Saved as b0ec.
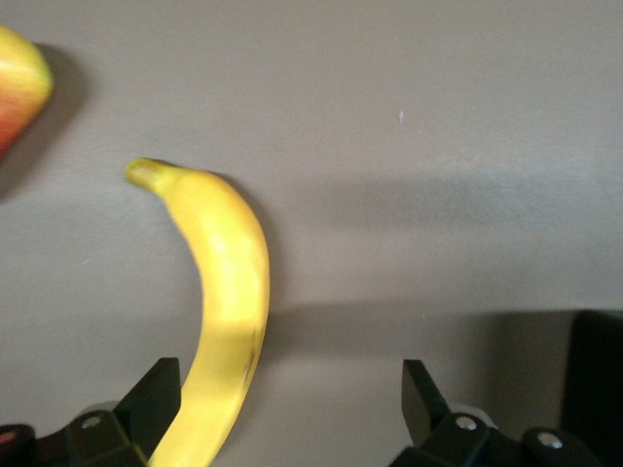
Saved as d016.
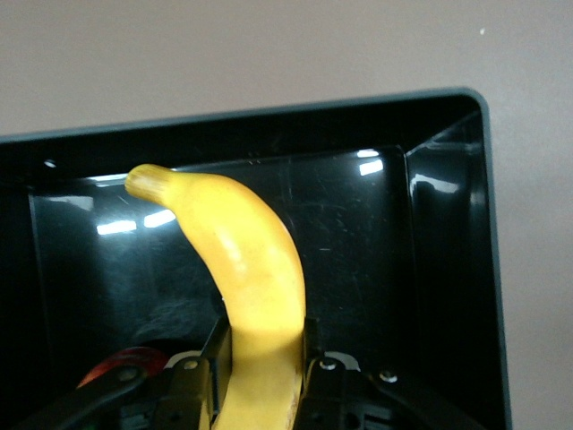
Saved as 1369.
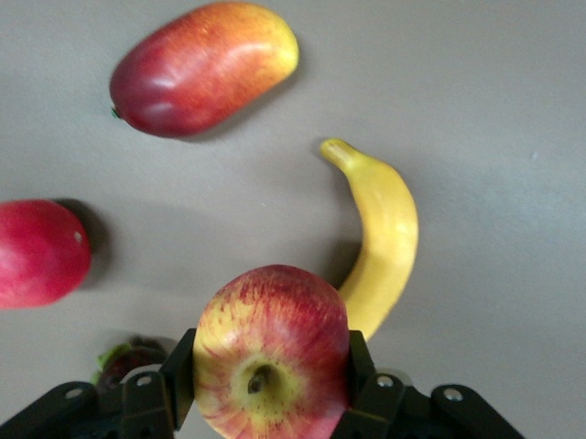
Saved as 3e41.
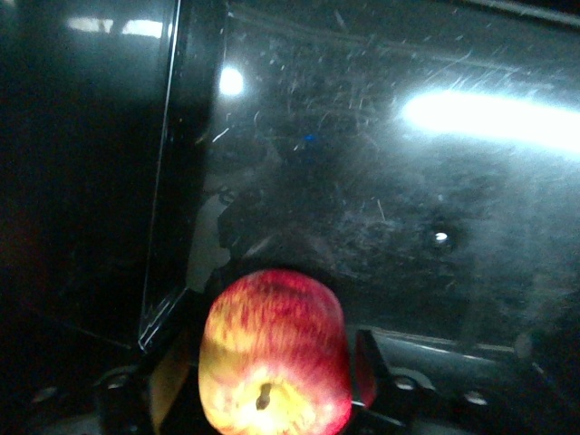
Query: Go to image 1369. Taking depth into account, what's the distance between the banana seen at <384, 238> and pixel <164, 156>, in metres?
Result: about 0.171 meters
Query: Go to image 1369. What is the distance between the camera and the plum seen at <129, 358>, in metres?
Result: about 0.261 meters
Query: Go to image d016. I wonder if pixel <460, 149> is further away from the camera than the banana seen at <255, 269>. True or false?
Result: true
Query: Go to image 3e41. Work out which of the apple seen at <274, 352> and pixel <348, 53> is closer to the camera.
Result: the apple seen at <274, 352>
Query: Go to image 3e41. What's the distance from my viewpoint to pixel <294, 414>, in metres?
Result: about 0.128 meters
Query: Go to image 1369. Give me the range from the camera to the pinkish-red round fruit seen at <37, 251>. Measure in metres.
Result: about 0.217 meters
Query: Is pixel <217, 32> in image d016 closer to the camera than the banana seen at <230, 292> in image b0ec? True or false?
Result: false
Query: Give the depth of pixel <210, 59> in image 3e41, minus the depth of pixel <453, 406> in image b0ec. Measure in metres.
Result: -0.080 meters
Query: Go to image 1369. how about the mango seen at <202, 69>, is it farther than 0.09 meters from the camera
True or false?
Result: true
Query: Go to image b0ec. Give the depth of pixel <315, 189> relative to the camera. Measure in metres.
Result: about 0.231 meters
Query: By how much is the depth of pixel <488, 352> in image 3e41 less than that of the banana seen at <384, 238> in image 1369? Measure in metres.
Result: 0.047 meters
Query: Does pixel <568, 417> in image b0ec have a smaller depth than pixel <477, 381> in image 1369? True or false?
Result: true
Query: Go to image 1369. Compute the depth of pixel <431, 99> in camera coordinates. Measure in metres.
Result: about 0.260 meters
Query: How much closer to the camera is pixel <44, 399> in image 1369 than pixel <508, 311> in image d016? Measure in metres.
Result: 0.168 meters
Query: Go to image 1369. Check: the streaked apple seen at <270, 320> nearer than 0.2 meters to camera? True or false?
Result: true
